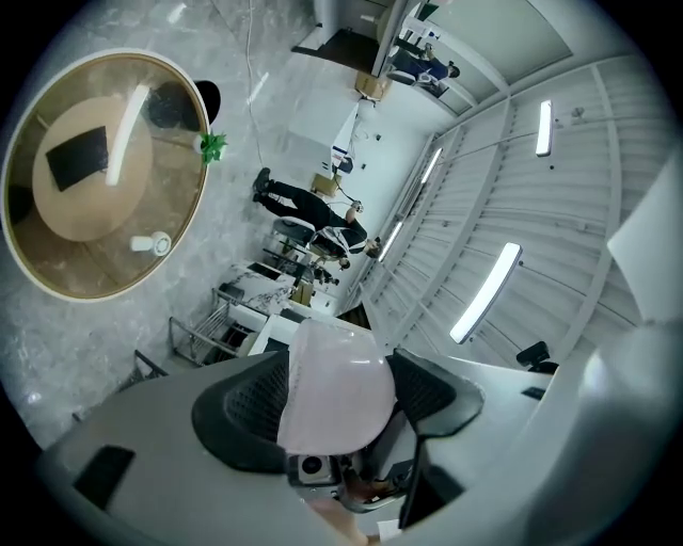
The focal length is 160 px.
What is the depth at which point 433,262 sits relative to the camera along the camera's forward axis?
285.6 cm

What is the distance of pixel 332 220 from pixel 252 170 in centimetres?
98.6

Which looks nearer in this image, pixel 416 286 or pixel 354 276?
pixel 416 286

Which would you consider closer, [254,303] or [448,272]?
[254,303]

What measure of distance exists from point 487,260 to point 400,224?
2638mm

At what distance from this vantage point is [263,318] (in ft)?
6.334

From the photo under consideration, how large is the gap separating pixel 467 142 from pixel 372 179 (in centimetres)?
294.2

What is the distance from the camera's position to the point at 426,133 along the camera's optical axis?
4.238 meters

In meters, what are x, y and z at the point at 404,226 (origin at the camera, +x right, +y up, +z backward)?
(1.777, 1.329, -4.337)

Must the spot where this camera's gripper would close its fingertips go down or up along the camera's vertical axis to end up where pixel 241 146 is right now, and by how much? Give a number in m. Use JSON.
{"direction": "up", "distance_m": 1.076}

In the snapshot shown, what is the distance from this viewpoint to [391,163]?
15.077 ft

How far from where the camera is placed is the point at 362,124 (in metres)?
4.083

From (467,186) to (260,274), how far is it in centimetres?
400.6

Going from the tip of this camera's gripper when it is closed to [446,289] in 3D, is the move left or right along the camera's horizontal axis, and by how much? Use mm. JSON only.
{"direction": "right", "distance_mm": 1637}

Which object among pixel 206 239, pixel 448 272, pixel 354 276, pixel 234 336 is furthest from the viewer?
pixel 354 276

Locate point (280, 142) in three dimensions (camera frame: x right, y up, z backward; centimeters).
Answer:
(-71.0, 149.8, -148.4)

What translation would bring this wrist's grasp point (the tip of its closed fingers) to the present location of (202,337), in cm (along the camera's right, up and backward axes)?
(-113.4, -46.5, -90.1)

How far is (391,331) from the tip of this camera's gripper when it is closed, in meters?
3.344

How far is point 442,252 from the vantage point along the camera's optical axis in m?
2.721

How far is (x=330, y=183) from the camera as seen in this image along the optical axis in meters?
4.226

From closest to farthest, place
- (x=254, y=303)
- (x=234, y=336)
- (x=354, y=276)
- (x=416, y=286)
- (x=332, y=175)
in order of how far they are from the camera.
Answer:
(x=234, y=336) → (x=254, y=303) → (x=332, y=175) → (x=416, y=286) → (x=354, y=276)

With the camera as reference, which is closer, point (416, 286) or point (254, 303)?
point (254, 303)

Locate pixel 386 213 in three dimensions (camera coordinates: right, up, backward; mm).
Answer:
(1480, 1987, -5114)

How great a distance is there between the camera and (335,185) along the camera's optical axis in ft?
13.990

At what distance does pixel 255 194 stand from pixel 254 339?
157.1 cm

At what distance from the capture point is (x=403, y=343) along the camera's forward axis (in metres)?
2.665

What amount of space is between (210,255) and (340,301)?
4.884 metres
